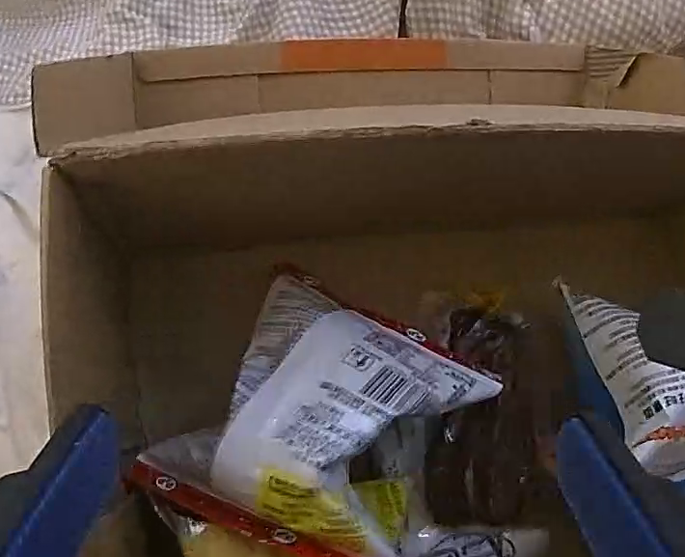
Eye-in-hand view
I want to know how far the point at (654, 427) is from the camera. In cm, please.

Its depth is about 19.1 centimetres.

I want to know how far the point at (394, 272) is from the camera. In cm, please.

Its depth is about 25.8 centimetres.

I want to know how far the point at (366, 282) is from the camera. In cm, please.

Its depth is about 25.5 centimetres.

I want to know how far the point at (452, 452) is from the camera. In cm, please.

Its depth is about 22.6 centimetres.

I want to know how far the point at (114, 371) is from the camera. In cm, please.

Its depth is about 19.5 centimetres.

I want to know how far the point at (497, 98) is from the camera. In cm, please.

Its depth is about 34.5 centimetres.

